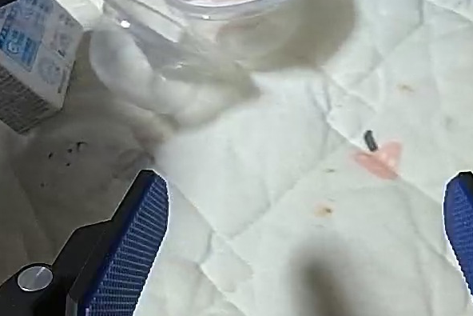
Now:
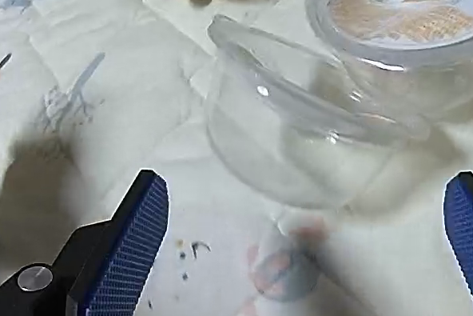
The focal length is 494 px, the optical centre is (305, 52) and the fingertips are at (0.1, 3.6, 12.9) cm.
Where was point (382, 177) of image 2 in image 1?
[200, 102]
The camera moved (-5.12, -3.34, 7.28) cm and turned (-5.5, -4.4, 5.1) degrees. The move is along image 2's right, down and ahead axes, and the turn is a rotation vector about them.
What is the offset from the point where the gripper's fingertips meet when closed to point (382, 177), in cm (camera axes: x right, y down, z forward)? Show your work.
Match in image 1: (200, 102)
Lens distortion: small
Without the rotation = (200, 102) rotated by (5.5, 4.4, -5.1) degrees = (242, 61)
Disparity in x = 242 − 382 = -140 px
Pixels from centre = 242 − 305 = -63 px
Depth = (focal length × move right − pixels from centre × move ahead) ÷ disparity = (494 × (-5.12) − (-63) × 7.28) ÷ (-140) = (-2529.28 − (-458.64)) ÷ (-140) = -2070.64 ÷ (-140) = 14.8 cm
Right of the camera ≈ 2.4 cm
Down from the camera ≈ 3.9 cm
Offset = (right, down, depth) − fingertips = (2.4, 3.9, 14.8) − (0.1, 3.6, 12.9) = (2.3, 0.3, 1.9) cm
Between the fingers? no
